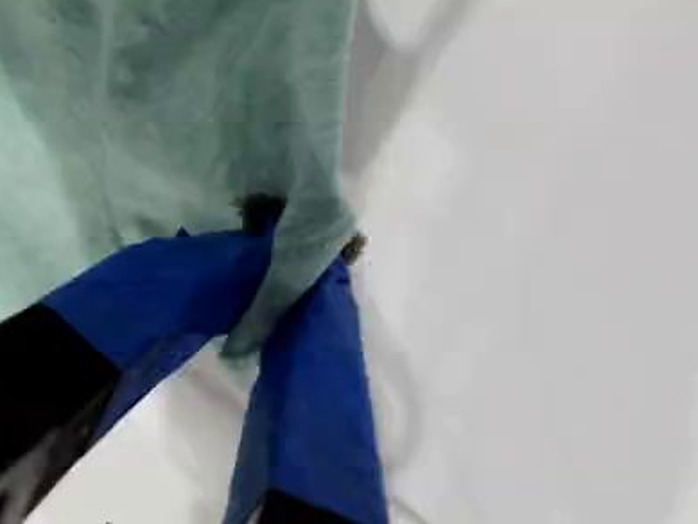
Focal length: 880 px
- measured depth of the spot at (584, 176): 210 millimeters
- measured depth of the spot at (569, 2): 190 millimeters
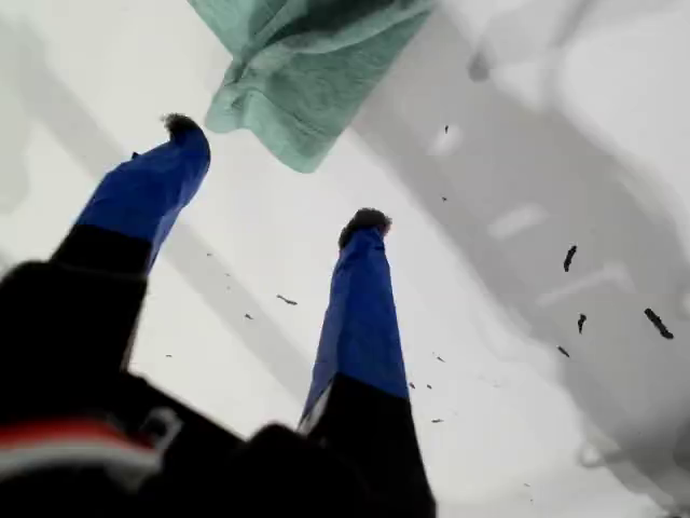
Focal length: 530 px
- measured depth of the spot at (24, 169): 280 millimeters
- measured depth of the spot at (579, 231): 175 millimeters
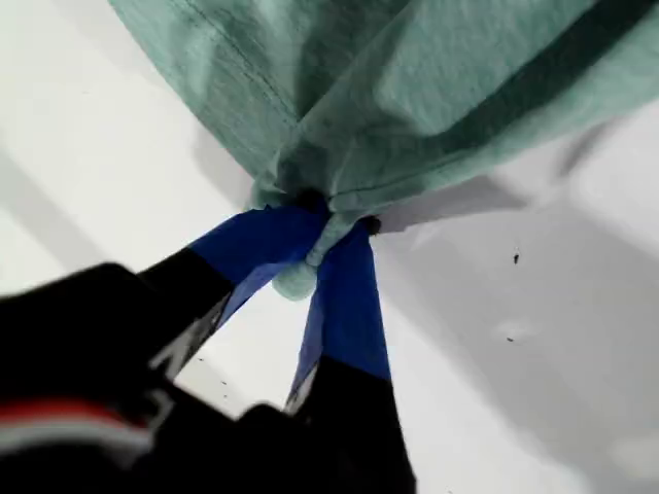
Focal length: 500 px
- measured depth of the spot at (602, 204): 120 millimeters
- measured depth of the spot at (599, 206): 121 millimeters
